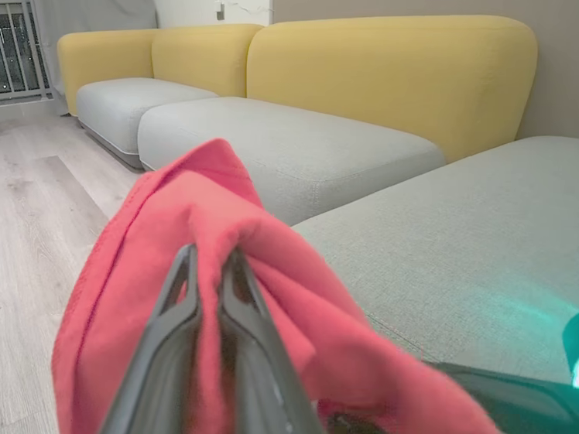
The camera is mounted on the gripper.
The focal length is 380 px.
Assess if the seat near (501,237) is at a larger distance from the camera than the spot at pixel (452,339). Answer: Yes
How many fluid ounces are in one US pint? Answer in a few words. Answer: 16 US fluid ounces
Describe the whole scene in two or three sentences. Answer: A dark gripper holds a pinkish-red cloth in front of a sectional sofa with yellow backrests and light grey seats. The floor is pale and plank-patterned, and a grey curtain hangs beside a railing at the far left. A teal glow falls on the seat at the right.
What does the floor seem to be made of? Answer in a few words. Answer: Light wood or wood-look planks
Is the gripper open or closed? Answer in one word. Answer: Closed
